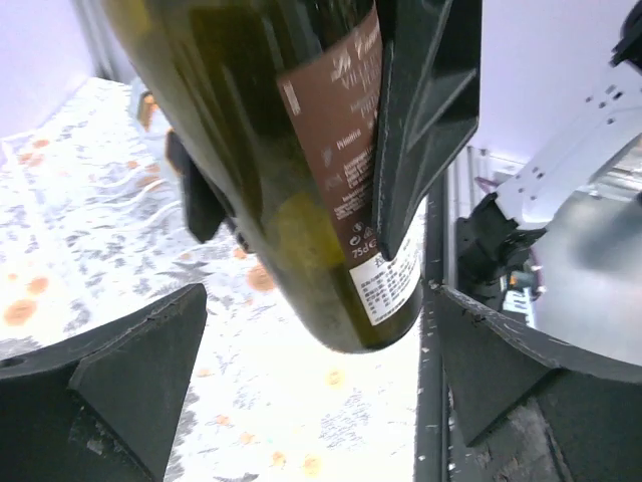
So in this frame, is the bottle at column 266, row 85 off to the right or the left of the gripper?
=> left
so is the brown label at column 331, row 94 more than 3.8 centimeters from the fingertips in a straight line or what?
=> Yes.
